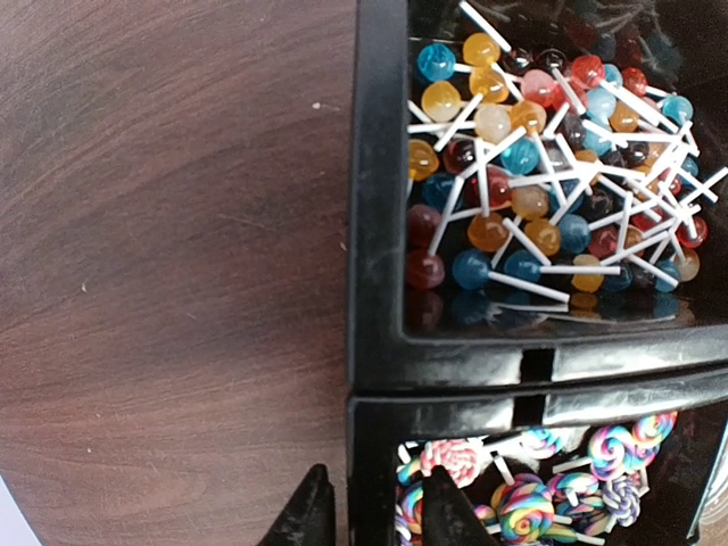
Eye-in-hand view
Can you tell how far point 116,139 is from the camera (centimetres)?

around 13.5 centimetres

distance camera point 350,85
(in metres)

around 0.136 metres

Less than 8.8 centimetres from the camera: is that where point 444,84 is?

no

